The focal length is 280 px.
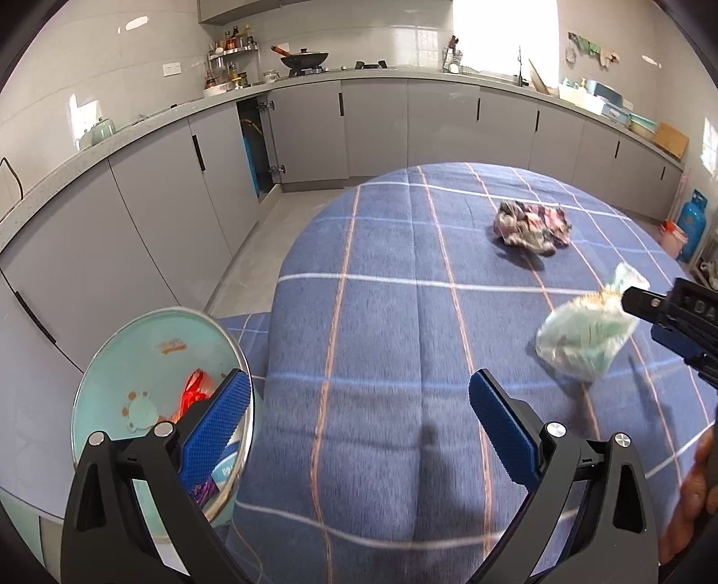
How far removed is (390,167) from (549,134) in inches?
44.99

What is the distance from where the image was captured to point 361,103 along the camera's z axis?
4.356 feet

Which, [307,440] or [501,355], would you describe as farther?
[501,355]

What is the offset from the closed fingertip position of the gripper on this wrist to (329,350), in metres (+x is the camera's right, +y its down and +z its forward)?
(-0.019, 0.000, 0.041)

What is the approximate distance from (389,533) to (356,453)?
46mm

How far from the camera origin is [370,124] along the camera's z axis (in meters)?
1.425

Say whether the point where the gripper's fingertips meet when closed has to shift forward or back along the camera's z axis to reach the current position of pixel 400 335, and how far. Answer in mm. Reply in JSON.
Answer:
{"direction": "forward", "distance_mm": 51}

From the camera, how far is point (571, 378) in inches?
5.88

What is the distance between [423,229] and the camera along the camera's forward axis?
27.4 centimetres

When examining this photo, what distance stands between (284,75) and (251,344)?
6.180 feet

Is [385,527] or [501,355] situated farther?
[501,355]

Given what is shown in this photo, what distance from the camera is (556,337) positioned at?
0.158 meters

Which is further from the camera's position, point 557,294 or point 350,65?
point 350,65

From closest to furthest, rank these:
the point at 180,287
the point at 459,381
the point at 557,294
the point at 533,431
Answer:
the point at 533,431 < the point at 459,381 < the point at 557,294 < the point at 180,287

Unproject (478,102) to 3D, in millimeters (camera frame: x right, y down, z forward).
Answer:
(703, -1138, 1234)

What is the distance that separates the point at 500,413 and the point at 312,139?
1.771m

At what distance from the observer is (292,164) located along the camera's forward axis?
1623mm

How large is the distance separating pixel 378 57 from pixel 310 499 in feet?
7.304

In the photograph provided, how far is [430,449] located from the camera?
124 mm

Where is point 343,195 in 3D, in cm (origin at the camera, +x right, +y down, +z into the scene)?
(-2.0, -12.6, 33.3)

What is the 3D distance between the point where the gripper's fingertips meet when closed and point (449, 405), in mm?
60

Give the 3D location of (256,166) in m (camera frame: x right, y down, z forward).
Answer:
(-0.683, -0.852, 1.603)

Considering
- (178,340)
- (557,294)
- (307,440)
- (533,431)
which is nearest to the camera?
(533,431)

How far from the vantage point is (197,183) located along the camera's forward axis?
82.6 cm

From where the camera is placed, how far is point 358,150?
155.6 centimetres

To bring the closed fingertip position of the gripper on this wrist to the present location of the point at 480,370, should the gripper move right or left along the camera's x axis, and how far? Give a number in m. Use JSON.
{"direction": "right", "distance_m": 0.049}

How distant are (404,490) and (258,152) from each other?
190.6cm
